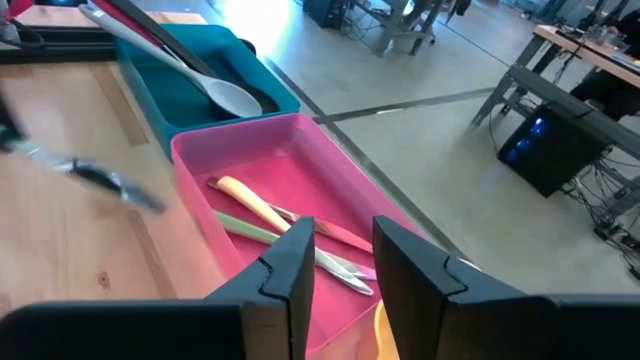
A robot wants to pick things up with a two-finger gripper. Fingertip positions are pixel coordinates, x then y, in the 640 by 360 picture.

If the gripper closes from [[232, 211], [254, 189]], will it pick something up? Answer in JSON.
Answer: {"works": true}

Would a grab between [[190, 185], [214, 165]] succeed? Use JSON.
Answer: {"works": false, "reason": "misses"}

